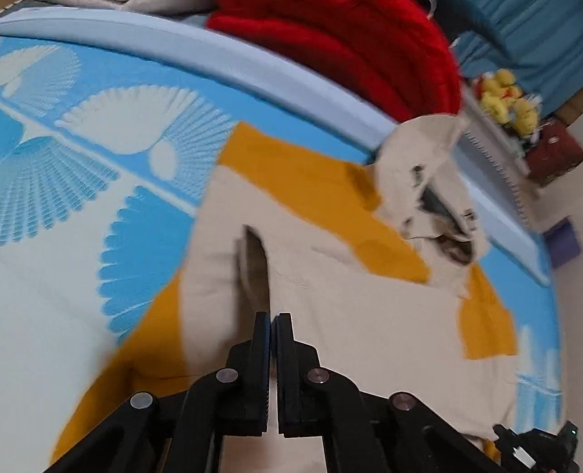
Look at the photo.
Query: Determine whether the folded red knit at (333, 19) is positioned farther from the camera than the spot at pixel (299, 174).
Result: Yes.
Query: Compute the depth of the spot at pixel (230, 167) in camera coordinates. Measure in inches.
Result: Around 9.8 inches.
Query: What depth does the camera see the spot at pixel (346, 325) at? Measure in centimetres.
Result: Around 21.9 centimetres.
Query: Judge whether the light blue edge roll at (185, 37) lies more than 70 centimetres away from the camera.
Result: No.
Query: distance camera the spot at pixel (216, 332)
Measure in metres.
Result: Around 0.177 metres.
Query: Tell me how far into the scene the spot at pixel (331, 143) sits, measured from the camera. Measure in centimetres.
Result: Around 39.9 centimetres.
